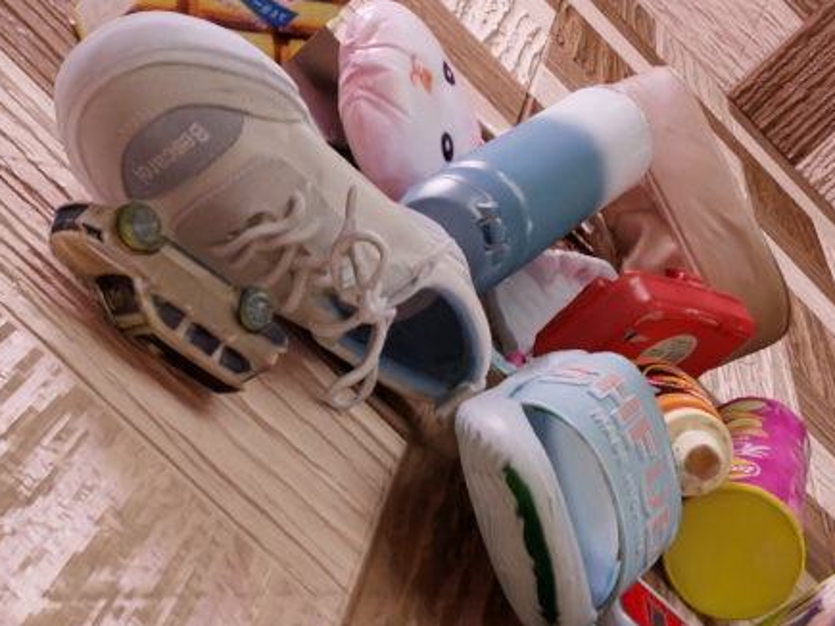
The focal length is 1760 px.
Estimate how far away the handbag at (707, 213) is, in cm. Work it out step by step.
Edge pixels: (621, 80), (737, 358)
Physical size across the line of sight ≈ 19.9 cm
Apparent size = √((737 - 621)² + (358 - 80)²) = 301 px
Distance from the camera = focal length · physical size / apparent size = 1760 · 19.9 / 301 = 116.4 cm
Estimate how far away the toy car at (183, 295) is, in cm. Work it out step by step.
Edge pixels: (58, 209), (272, 368)
Physical size across the line of sight ≈ 9.2 cm
Apparent size = √((272 - 58)² + (368 - 209)²) = 267 px
Distance from the camera = focal length · physical size / apparent size = 1760 · 9.2 / 267 = 60.6 cm
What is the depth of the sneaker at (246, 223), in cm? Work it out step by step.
Edge pixels: (78, 42), (485, 383)
Physical size across the line of sight ≈ 20.7 cm
Apparent size = √((485 - 78)² + (383 - 42)²) = 531 px
Distance from the camera = focal length · physical size / apparent size = 1760 · 20.7 / 531 = 68.6 cm
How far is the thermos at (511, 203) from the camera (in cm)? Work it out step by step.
Edge pixels: (451, 238), (636, 105)
Physical size across the line of sight ≈ 11.6 cm
Apparent size = √((636 - 451)² + (238 - 105)²) = 228 px
Distance from the camera = focal length · physical size / apparent size = 1760 · 11.6 / 228 = 89.5 cm
